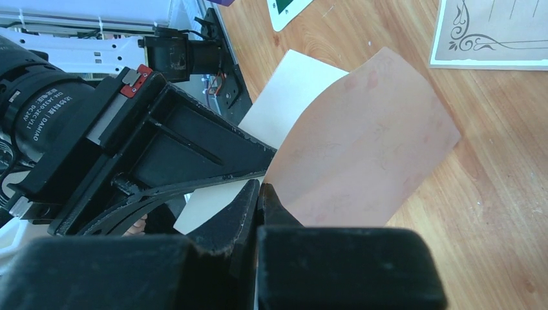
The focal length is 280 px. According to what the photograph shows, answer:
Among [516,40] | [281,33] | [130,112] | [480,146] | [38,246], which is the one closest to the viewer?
[38,246]

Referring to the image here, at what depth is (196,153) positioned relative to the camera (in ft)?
0.549

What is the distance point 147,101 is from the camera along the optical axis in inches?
5.98

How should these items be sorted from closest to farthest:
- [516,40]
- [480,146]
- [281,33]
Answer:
[516,40] → [480,146] → [281,33]

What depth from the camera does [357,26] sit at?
0.934ft

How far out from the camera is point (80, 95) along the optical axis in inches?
6.22

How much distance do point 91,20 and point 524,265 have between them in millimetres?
895

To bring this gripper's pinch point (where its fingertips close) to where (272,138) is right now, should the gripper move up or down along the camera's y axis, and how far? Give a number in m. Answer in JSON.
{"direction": "up", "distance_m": 0.027}

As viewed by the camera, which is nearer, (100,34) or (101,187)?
(101,187)

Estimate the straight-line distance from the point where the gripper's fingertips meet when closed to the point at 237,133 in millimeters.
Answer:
39

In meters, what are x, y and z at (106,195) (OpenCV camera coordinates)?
(-0.090, 0.023, 0.151)

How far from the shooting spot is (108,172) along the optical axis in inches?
5.77

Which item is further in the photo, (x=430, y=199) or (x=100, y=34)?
(x=100, y=34)

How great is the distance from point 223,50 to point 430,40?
1.253 feet

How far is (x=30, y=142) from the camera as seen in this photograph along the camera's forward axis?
152mm

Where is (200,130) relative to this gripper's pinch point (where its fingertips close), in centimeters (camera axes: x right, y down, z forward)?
(-3.8, -3.2, 2.0)

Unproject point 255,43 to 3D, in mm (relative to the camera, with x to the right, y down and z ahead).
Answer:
(-25, -177, 447)

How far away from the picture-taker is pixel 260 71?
17.70 inches

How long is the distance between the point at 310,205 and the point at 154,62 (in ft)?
1.322

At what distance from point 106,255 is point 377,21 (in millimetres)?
298

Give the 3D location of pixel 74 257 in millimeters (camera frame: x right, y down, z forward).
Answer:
(-23, 12, 32)

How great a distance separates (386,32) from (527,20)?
0.341ft

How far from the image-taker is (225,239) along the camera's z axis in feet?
0.240

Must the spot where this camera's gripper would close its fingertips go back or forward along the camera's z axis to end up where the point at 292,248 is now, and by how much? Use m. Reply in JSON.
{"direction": "back", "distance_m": 0.117}

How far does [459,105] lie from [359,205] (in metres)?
0.129

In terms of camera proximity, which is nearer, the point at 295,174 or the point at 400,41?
the point at 295,174

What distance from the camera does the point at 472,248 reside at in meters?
0.227
